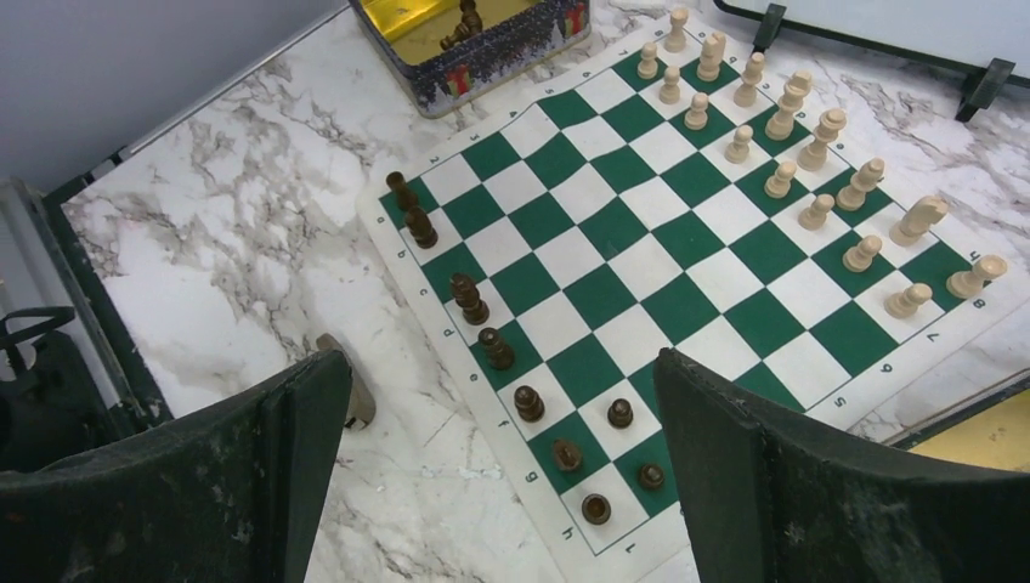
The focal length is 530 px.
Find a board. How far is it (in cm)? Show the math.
Position in the image: (627, 245)
Opposite edges: (469, 406), (859, 146)
Span in the image = √((859 - 469)² + (406 - 146)²) = 469 px
True span ≈ 33.0 cm
Depth = focal length × true span / span in the image = 530 × 33.0 / 469 = 37.3 cm
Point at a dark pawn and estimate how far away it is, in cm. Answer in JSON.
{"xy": [463, 286], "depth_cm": 31.5}
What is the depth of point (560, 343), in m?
0.347
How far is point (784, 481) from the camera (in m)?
0.076
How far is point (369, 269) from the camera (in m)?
0.392
